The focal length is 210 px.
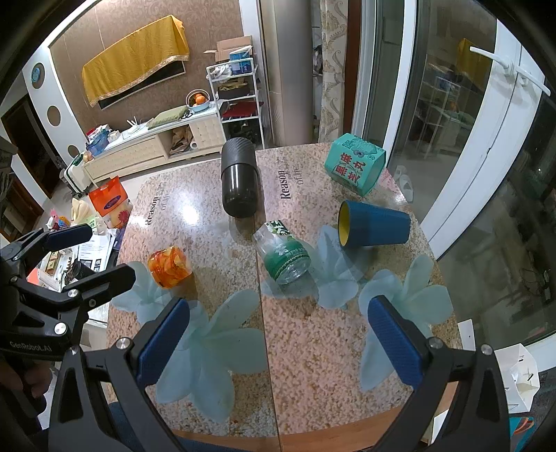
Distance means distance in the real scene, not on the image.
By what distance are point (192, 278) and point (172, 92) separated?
1.950 metres

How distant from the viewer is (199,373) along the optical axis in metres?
0.256

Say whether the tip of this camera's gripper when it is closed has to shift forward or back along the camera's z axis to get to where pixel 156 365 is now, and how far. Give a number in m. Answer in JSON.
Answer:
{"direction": "back", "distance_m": 0.063}

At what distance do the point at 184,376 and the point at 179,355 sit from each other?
0.114 ft

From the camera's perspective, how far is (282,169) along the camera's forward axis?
1.546 ft

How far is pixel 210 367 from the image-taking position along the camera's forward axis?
26.1cm

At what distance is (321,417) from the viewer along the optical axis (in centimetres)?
21.0

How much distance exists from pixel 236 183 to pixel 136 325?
0.321 m

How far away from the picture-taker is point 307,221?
1.271ft

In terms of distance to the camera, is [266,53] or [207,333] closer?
[207,333]

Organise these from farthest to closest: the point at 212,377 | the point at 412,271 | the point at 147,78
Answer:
the point at 147,78 > the point at 412,271 > the point at 212,377

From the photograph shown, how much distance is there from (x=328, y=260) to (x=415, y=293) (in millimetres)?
163

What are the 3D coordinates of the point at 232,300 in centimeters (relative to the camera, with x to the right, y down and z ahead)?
(-7.4, 10.0, 31.8)

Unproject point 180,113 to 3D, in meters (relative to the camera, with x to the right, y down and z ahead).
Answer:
(-0.823, -1.011, 1.416)

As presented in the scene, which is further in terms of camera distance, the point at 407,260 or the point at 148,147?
the point at 148,147

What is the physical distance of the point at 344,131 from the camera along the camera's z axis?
1457mm

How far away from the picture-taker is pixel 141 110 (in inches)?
58.66

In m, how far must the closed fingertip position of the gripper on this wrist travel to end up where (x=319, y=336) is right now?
0.192

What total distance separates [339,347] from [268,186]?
1.107ft

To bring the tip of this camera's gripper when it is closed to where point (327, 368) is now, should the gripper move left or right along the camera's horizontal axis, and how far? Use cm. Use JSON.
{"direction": "right", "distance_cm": 6.6}

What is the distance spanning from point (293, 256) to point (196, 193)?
0.298 metres

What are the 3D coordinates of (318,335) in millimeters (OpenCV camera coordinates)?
(55, 142, 280)

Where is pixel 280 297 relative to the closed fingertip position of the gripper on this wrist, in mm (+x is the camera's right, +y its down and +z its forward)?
(0, 56, 187)

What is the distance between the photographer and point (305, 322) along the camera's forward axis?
11.49 inches

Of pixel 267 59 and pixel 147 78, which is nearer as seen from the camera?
pixel 267 59

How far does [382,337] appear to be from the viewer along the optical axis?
0.089 m

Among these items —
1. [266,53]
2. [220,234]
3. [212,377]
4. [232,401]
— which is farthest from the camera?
[266,53]
